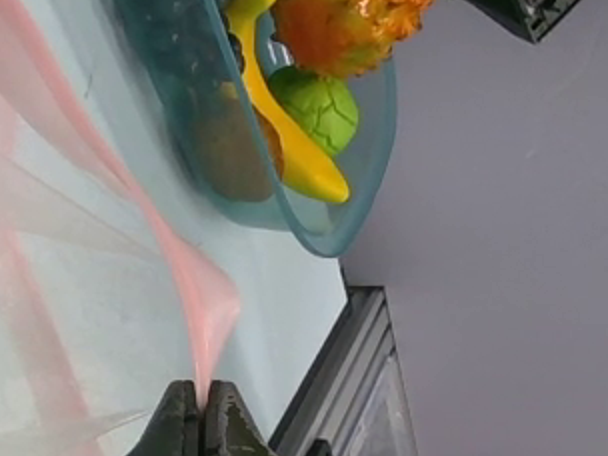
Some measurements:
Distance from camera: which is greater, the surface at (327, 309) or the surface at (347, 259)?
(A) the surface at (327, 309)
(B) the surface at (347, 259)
B
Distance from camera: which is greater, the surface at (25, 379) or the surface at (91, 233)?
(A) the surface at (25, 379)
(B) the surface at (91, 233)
B
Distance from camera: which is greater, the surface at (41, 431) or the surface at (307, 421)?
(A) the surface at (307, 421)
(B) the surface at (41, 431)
A
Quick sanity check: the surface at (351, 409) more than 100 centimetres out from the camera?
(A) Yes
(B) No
B
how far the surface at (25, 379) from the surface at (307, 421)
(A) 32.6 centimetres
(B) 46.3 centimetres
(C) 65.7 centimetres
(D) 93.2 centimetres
A
